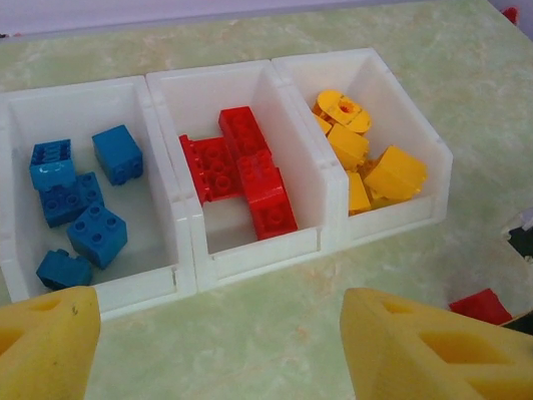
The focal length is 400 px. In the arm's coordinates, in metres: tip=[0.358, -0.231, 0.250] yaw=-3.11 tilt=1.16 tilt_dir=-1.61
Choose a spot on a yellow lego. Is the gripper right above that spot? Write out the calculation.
Yellow lego: pixel (334, 106)
Spot straight below the gripper: (168, 392)
Gap right in the picture ≈ 0.148 m
Gap up in the picture ≈ 0.263 m
Picture right, in the arm's axes = (cos(yaw), sin(yaw)) = (cos(-3.11), sin(-3.11)) = (-1.000, -0.032)
Picture up, in the arm's axes = (-sin(yaw), cos(yaw)) = (0.032, -1.000)
Move = gap right * picture right + gap up * picture up = 0.148 * (-1.000, -0.032) + 0.263 * (0.032, -1.000) = (-0.140, -0.268) m
Target = tip + move = (0.358, -0.231) + (-0.140, -0.268) = (0.218, -0.499) m
Distance to move = sqrt((-0.140)^2 + (-0.268)^2) = 0.302 m
Lined up (within 0.02 m)? 0.302 >= 0.02, so no
